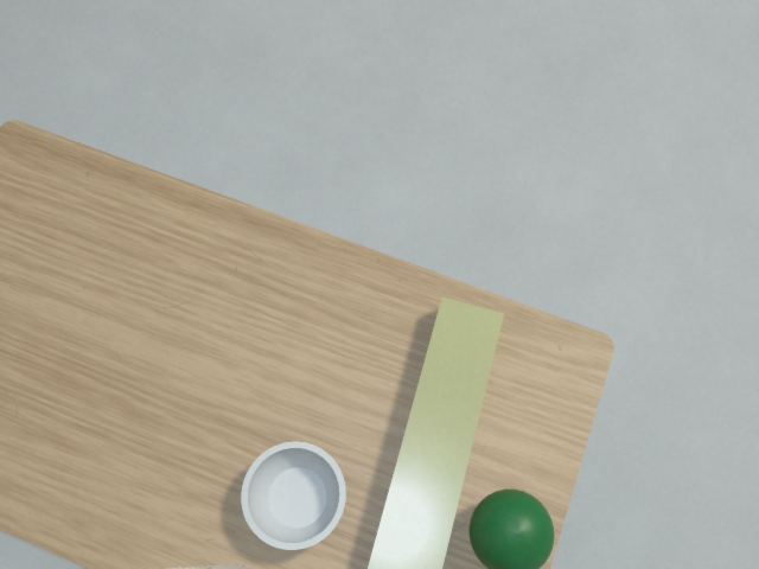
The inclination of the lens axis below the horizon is 70 degrees.
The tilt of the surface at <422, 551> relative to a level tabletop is 0 degrees.
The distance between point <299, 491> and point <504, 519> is 10.5 centimetres.
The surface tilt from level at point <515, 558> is 38 degrees.
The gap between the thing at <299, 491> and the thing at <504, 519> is 6.0 centimetres.
